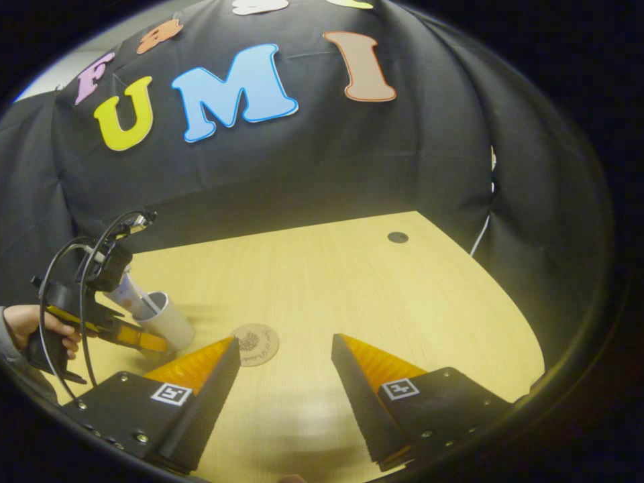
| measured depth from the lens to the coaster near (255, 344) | 313 millimetres. |
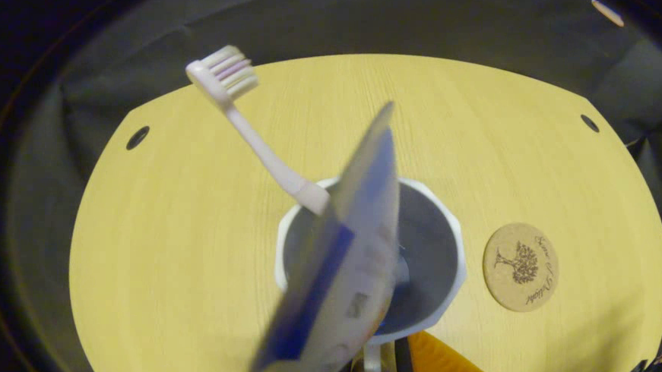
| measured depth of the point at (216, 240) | 207 millimetres. |
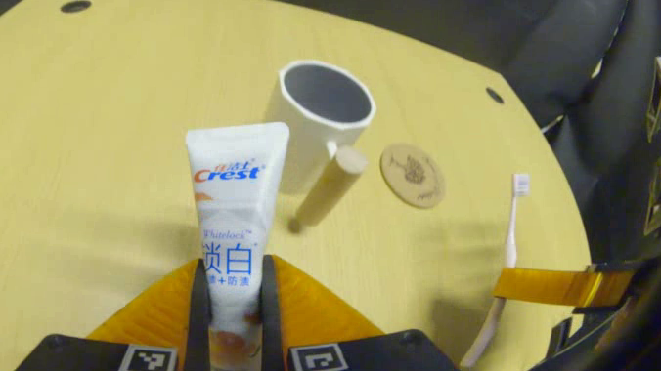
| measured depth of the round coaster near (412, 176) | 353 millimetres. |
